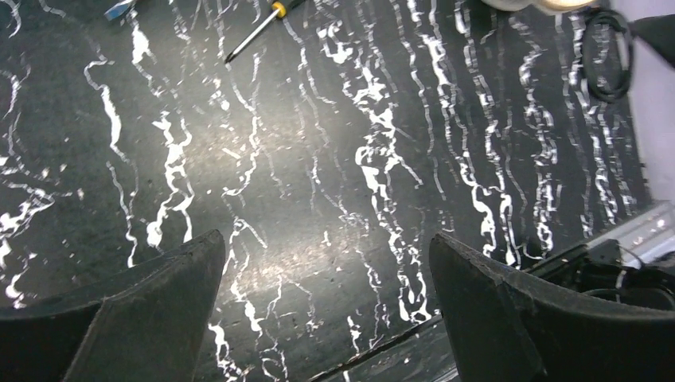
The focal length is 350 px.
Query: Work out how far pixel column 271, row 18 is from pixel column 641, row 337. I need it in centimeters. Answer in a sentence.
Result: The real-world distance between pixel column 271, row 18 and pixel column 641, row 337 is approximately 36.3 cm.
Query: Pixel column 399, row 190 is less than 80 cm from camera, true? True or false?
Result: true
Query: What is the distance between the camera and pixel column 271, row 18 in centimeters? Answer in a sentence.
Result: The z-distance from the camera to pixel column 271, row 18 is 33.7 cm.
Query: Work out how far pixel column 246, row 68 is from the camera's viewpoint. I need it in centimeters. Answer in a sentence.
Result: In this image, the depth of pixel column 246, row 68 is roughly 32.9 cm.
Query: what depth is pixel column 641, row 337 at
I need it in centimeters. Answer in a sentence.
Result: The distance between the lens and pixel column 641, row 337 is 4.8 cm.
